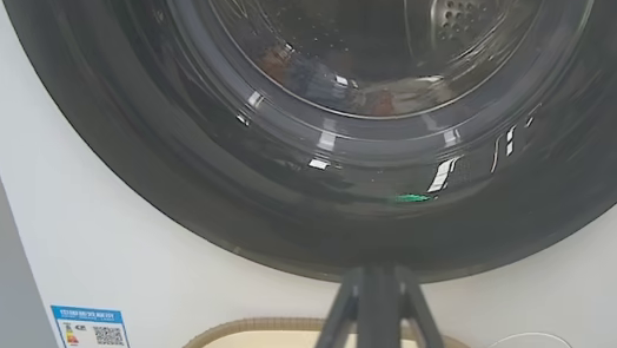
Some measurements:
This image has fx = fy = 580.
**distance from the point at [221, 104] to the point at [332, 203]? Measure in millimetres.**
Roughly 109 millimetres.

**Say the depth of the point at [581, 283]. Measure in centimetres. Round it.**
Roughly 49 centimetres.

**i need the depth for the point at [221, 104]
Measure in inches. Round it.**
Roughly 17 inches.

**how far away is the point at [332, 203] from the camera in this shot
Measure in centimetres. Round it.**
Roughly 44 centimetres.

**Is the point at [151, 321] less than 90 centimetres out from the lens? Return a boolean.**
True

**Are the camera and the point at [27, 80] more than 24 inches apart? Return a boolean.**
False

